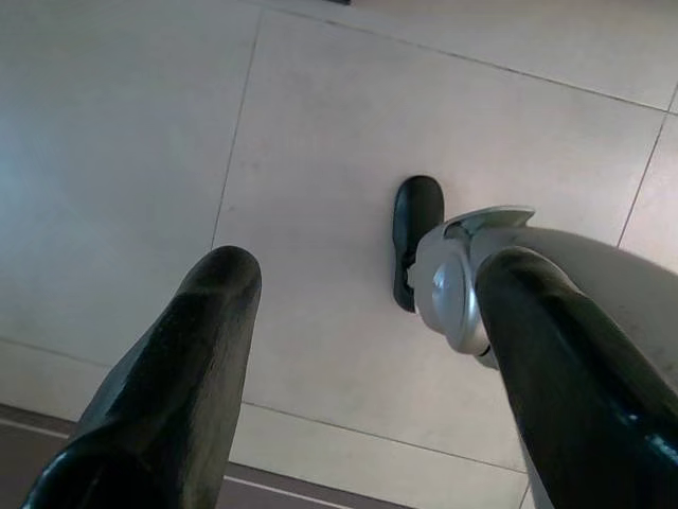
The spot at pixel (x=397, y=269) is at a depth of 59.9 centimeters.
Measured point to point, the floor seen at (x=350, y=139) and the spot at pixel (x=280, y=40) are 15.8 centimeters apart.
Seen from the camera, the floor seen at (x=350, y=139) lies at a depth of 58.8 centimeters.
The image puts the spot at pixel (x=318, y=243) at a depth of 61.1 centimeters.
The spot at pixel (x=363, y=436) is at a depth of 66.0 centimeters.
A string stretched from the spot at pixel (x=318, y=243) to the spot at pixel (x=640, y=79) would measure 48.7 centimeters.
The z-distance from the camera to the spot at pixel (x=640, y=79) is 57.5 centimeters.
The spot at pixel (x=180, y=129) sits 58.9 centimeters from the camera.
